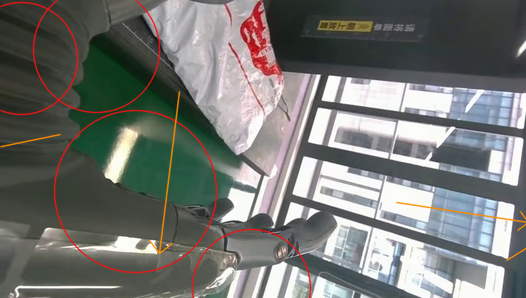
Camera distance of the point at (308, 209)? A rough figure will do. 2.93 meters.
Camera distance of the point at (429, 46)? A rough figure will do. 0.40 meters.
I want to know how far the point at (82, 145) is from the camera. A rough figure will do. 0.36 meters.
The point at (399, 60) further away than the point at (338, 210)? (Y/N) N.
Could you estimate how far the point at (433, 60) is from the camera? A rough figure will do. 0.39 meters.
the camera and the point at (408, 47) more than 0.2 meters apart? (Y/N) Y.
